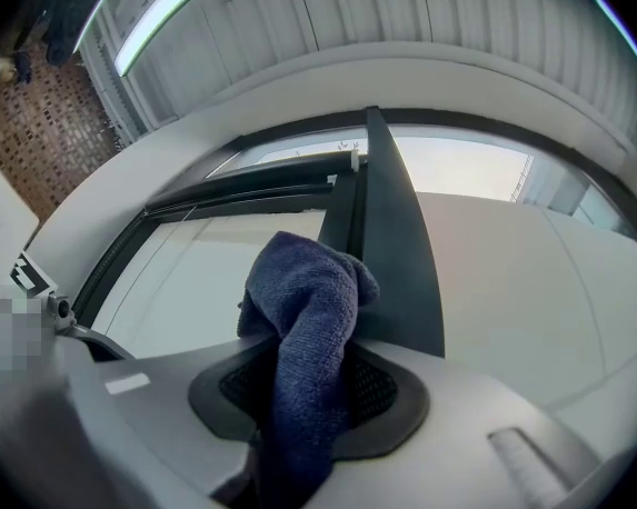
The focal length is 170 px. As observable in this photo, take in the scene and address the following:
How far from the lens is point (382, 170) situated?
22.8 centimetres

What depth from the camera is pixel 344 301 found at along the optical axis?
0.289ft

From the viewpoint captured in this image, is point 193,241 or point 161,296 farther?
point 193,241

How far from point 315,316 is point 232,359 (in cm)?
4.4

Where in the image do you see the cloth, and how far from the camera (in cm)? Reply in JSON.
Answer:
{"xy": [306, 341], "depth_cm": 7.6}

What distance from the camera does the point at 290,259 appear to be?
0.104m

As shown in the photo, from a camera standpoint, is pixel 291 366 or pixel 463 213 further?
pixel 463 213

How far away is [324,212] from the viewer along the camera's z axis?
34.6cm

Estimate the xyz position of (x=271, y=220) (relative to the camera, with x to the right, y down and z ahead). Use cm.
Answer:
(-10.6, -7.8, 37.1)

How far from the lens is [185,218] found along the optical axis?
1.543ft

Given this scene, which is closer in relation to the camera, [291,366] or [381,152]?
[291,366]

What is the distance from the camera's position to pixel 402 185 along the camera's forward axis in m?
0.198

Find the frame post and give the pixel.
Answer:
(384, 241)

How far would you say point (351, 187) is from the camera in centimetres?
23.0

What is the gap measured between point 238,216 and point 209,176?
722mm

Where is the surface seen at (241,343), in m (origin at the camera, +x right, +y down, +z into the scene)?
(-0.041, 0.048, 0.078)

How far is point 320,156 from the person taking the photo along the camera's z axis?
0.900 feet

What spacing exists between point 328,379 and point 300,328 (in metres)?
0.029

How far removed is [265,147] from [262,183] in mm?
1024
